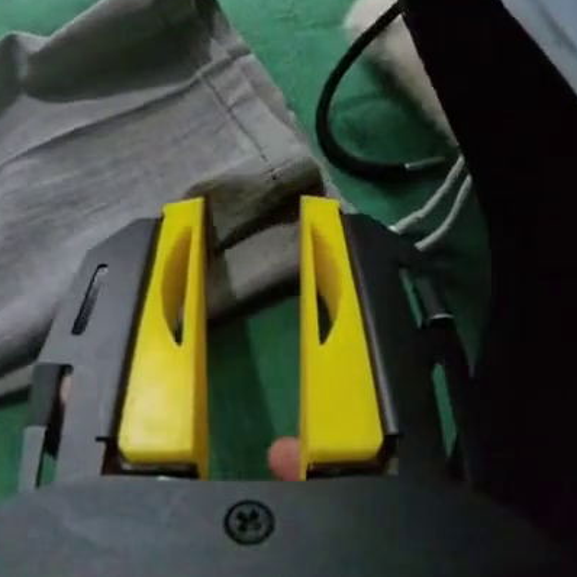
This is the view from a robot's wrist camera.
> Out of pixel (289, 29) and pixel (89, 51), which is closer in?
pixel (89, 51)
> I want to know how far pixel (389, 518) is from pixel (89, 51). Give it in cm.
20.6
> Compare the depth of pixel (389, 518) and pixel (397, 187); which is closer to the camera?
pixel (389, 518)
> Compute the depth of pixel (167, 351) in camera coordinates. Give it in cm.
7.7
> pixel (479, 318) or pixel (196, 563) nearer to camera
pixel (196, 563)
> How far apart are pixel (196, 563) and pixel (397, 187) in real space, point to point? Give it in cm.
15.7
